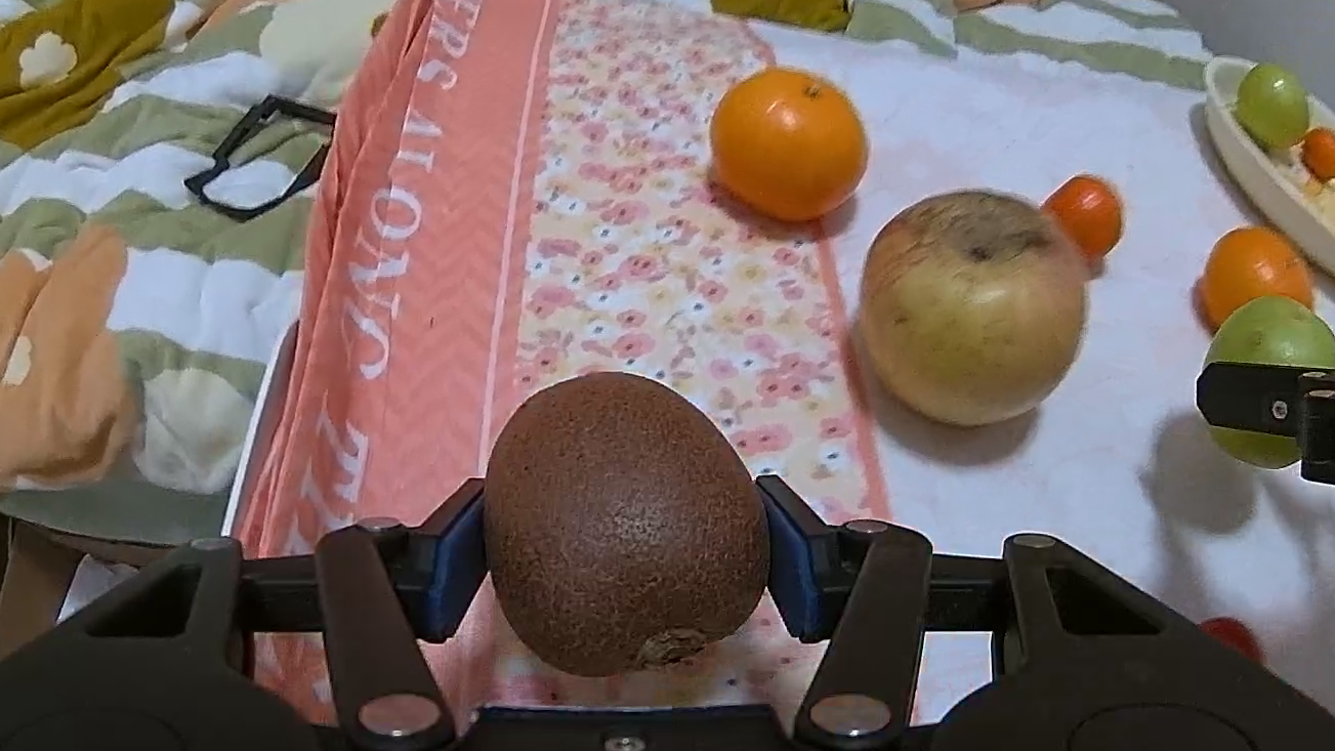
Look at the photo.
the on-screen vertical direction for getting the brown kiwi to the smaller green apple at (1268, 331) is up
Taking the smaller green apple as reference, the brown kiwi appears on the left side in the photo.
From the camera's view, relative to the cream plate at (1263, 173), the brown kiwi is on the left.
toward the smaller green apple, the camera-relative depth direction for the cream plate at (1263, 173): closer
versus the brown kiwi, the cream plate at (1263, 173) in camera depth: farther
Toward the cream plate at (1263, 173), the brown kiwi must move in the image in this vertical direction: up.
